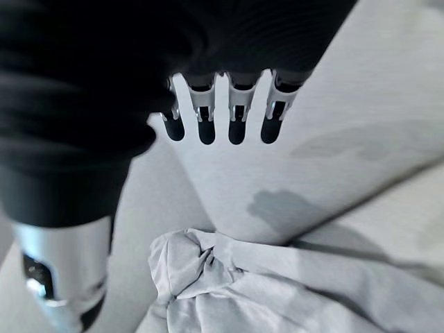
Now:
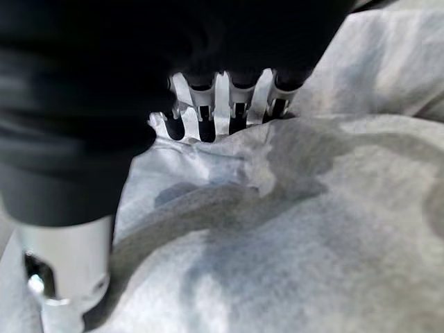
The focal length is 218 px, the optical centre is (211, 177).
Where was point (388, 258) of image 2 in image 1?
out of view
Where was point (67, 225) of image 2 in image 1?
on the gripper
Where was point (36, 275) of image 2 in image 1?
on the gripper
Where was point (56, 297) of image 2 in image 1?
on the gripper
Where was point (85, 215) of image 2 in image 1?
on the gripper
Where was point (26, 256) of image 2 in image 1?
on the gripper
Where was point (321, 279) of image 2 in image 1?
out of view
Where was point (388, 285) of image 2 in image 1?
out of view
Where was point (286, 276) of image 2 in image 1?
out of view
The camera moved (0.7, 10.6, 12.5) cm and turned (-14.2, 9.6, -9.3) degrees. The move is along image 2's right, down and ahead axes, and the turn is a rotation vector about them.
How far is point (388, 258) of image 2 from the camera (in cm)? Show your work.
Match in image 1: out of view, so can't triangulate
Depth by eye ≈ 6.6 cm
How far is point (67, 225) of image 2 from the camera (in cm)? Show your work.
Match in image 1: it moves with the camera, so can't triangulate
Depth by eye ≈ 5.5 cm
